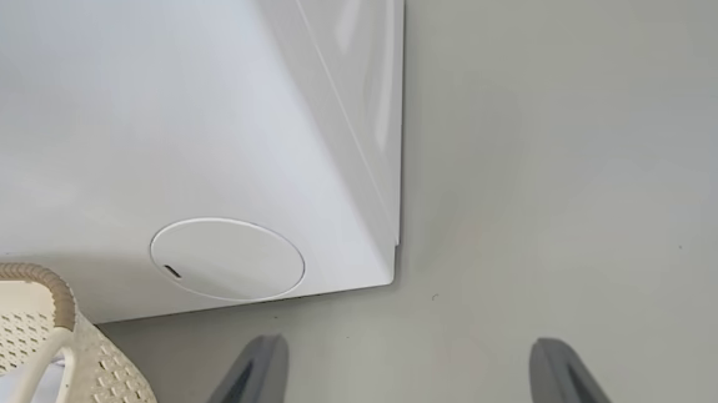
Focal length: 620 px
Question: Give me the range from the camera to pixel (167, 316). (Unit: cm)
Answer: 53.6 cm

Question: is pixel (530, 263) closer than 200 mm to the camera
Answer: Nope

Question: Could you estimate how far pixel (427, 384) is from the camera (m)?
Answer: 0.419 m

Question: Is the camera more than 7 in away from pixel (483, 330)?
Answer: Yep

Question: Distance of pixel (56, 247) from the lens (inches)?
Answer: 17.2 in

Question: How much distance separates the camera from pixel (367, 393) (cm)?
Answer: 43.1 cm

